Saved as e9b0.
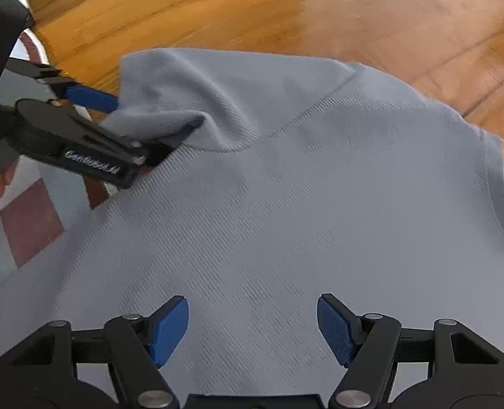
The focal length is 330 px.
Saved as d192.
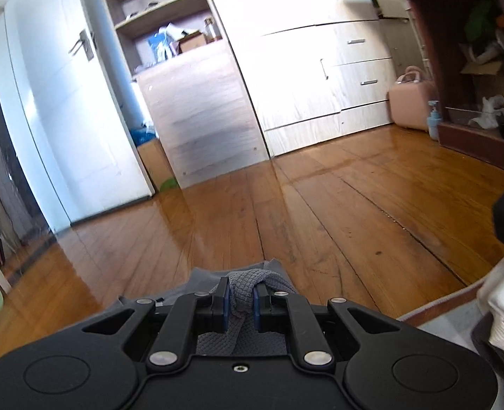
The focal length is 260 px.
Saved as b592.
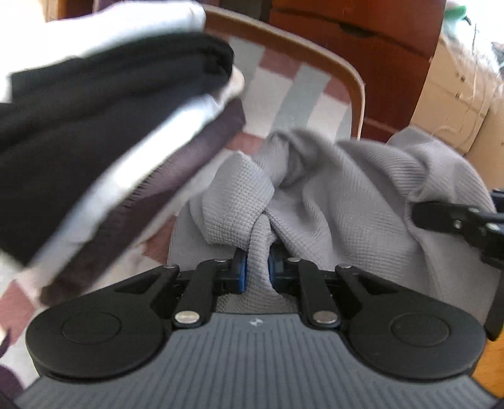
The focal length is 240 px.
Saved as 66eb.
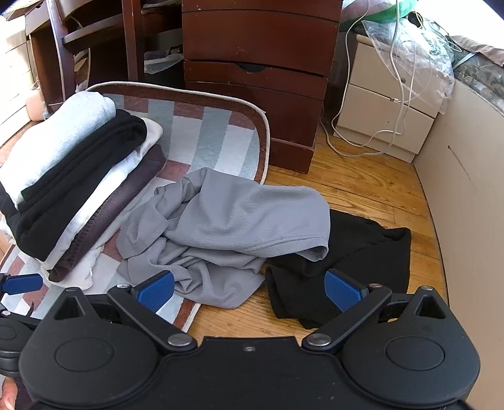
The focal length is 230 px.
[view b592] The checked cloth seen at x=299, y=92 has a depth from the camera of 38.7 centimeters.
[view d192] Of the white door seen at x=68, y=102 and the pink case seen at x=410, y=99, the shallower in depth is the pink case.
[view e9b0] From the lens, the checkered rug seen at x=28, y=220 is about 24.0 centimeters away.
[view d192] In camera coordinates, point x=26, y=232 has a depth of 174.7 centimeters.
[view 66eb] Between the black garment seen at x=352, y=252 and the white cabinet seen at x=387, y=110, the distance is 50.5 centimeters.
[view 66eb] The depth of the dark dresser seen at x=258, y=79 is 43.2 centimeters.
